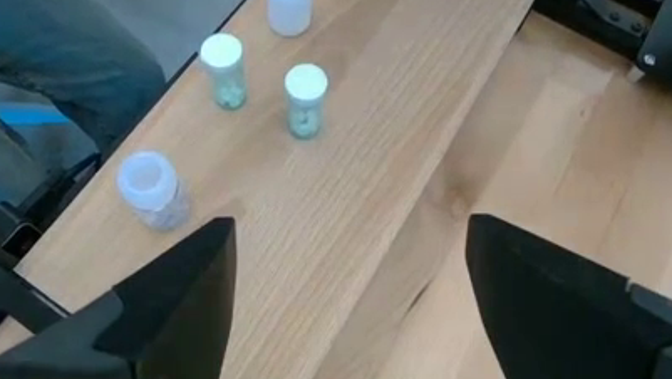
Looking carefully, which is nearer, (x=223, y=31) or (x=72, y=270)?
(x=72, y=270)

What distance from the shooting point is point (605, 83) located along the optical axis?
0.47 metres

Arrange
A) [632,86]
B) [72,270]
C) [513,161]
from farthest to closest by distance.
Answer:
[632,86] > [513,161] > [72,270]

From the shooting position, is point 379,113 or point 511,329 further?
point 379,113

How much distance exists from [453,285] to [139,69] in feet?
2.29

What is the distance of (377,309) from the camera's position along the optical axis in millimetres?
394

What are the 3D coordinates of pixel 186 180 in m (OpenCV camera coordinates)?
(-0.104, -0.007, 0.370)

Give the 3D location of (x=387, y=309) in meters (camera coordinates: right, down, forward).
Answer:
(0.037, 0.085, 0.394)

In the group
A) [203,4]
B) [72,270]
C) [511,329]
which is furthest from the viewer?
[203,4]

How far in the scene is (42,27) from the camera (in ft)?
2.48

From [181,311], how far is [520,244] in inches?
2.19

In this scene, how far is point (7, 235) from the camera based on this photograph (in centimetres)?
33.7

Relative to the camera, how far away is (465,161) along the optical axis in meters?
0.44

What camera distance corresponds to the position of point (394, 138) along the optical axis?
39.2 centimetres

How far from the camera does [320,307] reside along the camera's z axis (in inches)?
13.64

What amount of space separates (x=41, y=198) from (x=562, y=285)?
1.210 feet

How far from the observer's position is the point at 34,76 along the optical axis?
79.6 cm

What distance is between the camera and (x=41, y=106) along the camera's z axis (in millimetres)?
1211

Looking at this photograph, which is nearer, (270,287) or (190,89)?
(270,287)

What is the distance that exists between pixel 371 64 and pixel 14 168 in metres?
0.61

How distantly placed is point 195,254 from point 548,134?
421 millimetres

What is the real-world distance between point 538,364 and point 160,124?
344mm

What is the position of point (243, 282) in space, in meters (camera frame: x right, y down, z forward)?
(-0.060, 0.059, 0.350)
